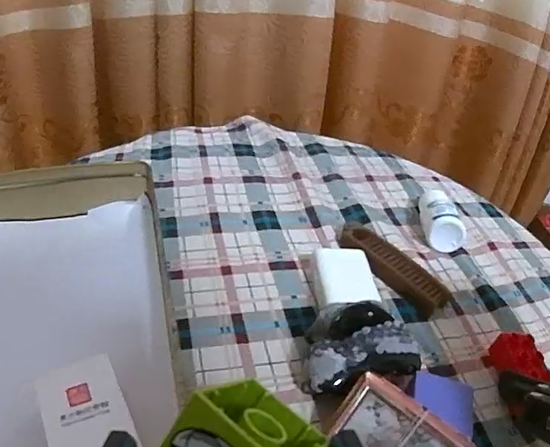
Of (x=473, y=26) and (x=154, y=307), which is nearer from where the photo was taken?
(x=154, y=307)

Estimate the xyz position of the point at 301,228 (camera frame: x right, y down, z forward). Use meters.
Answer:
(0.022, 0.004, 0.360)

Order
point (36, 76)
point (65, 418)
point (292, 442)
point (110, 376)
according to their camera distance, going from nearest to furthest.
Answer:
1. point (292, 442)
2. point (65, 418)
3. point (110, 376)
4. point (36, 76)

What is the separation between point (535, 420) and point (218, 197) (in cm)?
28.9

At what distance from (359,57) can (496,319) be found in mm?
456

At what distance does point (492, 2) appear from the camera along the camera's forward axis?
0.679 m

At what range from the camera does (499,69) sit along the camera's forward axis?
0.717 meters

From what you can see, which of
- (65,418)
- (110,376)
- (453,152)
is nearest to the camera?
(65,418)

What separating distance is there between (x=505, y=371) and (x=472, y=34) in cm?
70.3

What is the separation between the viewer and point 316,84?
0.603 metres

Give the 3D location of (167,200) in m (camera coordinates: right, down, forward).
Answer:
(-0.089, -0.021, 0.362)

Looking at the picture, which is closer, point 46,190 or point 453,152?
point 46,190

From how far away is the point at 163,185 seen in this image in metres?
0.375

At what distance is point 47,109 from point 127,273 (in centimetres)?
43.9

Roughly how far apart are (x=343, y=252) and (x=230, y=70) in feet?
1.239

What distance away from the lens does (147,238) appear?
30.3 centimetres

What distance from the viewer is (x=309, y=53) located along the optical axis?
573mm

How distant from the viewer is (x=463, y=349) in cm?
27.5

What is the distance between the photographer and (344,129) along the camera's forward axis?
69.6 centimetres

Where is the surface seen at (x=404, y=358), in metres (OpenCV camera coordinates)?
(0.075, 0.073, 0.235)

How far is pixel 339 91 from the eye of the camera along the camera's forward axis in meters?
0.664

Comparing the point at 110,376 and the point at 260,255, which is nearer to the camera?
the point at 110,376

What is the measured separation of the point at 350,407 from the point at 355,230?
16.7 cm
